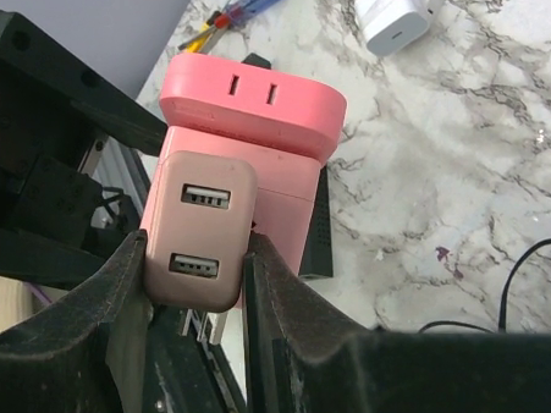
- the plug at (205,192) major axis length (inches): 1.6
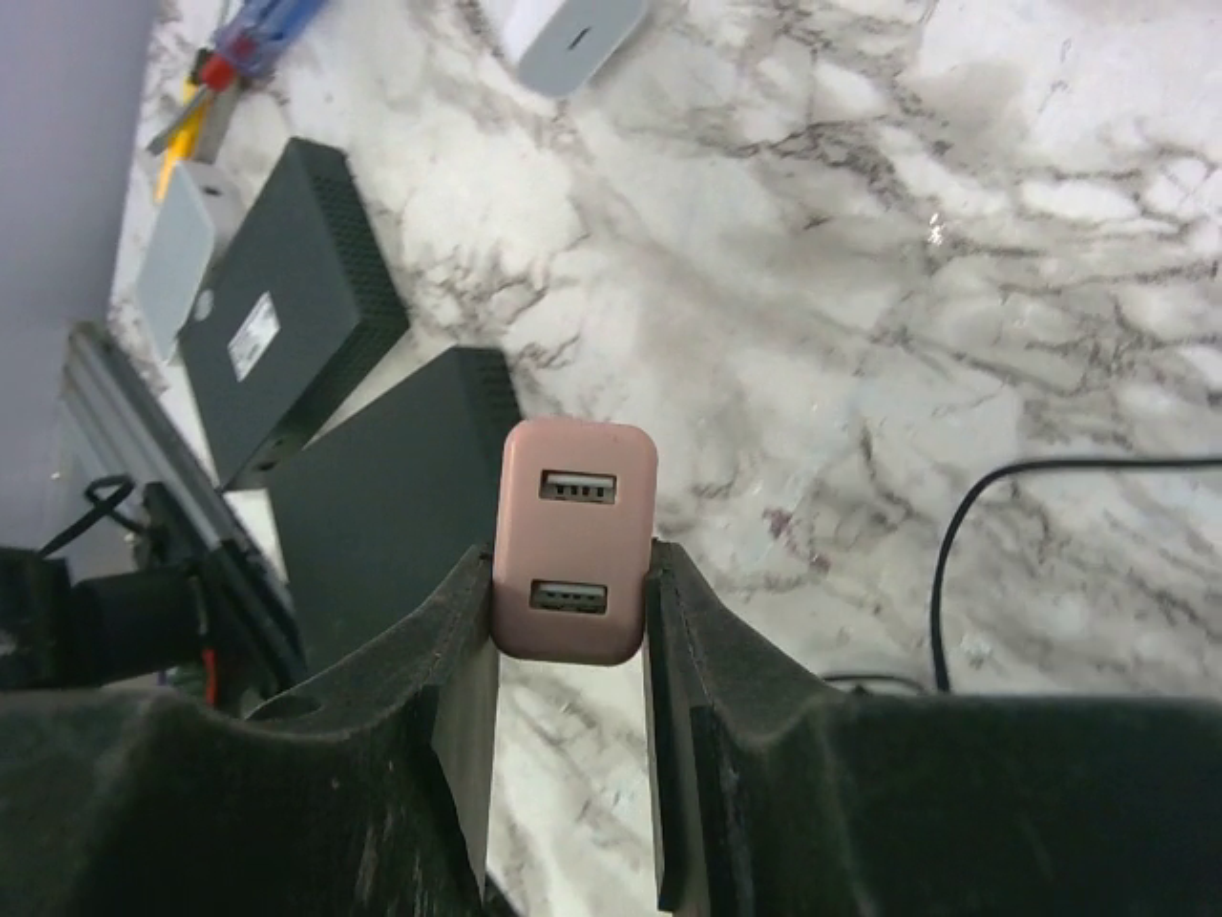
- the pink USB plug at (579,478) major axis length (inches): 1.5
